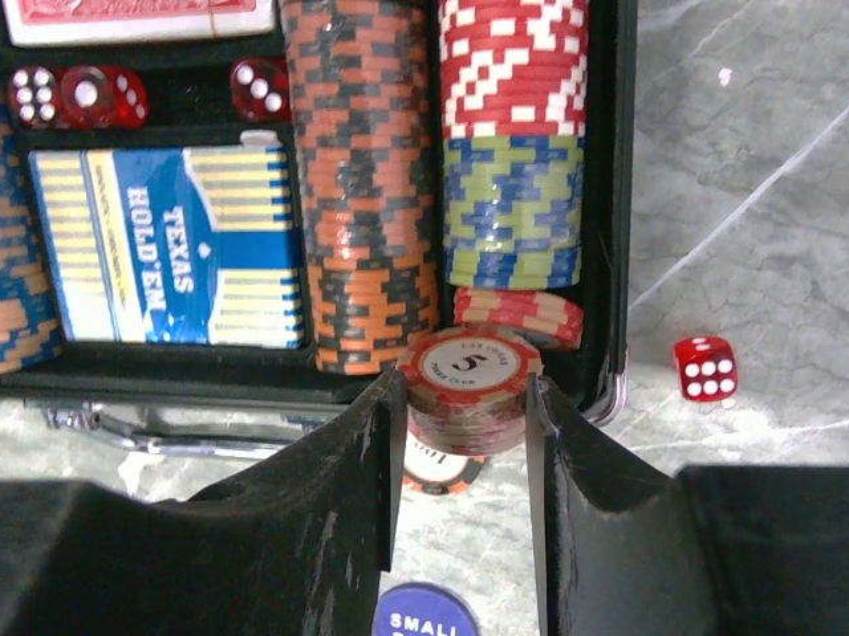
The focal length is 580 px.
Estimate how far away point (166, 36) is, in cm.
17.4
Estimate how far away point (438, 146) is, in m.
0.17
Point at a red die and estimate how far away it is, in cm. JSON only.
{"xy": [703, 354], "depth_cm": 18.3}
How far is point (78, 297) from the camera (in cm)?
19.9
